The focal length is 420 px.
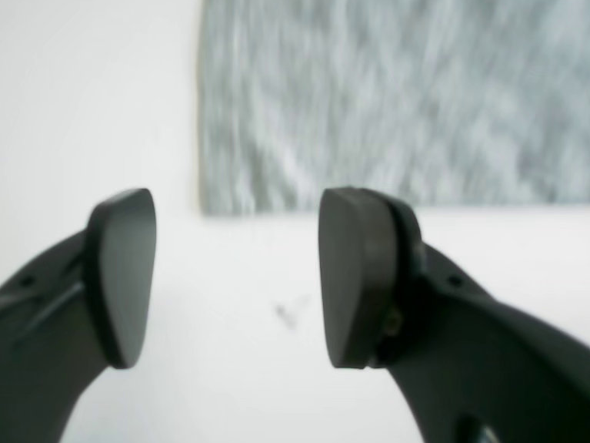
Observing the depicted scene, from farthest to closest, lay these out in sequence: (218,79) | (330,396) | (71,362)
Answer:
(218,79) > (330,396) > (71,362)

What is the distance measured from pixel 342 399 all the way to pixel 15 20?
29.2 cm

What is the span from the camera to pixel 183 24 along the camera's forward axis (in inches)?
9.31

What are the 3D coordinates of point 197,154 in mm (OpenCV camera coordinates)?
(-52, -35, 217)

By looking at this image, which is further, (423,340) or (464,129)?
(464,129)

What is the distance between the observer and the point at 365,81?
22.0 centimetres

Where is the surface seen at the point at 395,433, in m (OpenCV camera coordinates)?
(0.042, 0.090, 0.179)

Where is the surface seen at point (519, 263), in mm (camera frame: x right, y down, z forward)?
(96, 18, 192)

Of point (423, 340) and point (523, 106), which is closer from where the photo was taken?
point (423, 340)

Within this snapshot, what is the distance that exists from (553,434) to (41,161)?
0.250 m

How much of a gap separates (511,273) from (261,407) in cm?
12.4

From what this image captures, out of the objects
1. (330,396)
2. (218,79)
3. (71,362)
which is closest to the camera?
(71,362)

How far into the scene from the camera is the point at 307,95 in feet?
0.720

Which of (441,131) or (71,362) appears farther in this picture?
(441,131)

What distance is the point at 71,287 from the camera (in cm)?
7.5

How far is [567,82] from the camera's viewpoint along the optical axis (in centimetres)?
21.4

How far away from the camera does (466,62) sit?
0.220 metres

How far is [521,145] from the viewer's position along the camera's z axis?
0.208 meters

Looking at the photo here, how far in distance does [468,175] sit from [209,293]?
13.4cm

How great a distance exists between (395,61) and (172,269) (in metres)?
0.153

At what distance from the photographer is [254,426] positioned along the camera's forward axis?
0.600 feet

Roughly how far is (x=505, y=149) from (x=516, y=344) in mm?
164

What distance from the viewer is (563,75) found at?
215 mm
